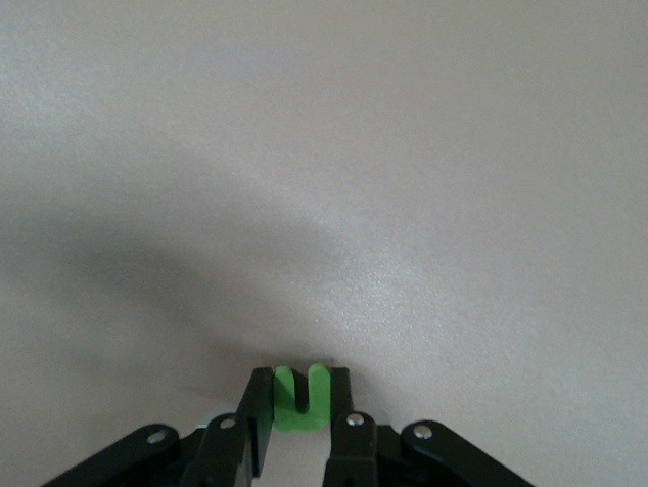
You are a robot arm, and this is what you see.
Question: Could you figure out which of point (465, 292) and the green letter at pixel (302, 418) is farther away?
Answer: point (465, 292)

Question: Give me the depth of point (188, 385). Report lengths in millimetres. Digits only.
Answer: 156

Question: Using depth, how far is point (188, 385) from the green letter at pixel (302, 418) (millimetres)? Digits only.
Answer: 47

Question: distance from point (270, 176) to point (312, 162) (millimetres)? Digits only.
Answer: 19

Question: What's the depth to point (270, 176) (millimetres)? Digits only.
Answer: 164

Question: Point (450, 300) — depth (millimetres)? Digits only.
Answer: 171

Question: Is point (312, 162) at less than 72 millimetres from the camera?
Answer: no

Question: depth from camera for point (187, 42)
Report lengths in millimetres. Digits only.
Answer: 163

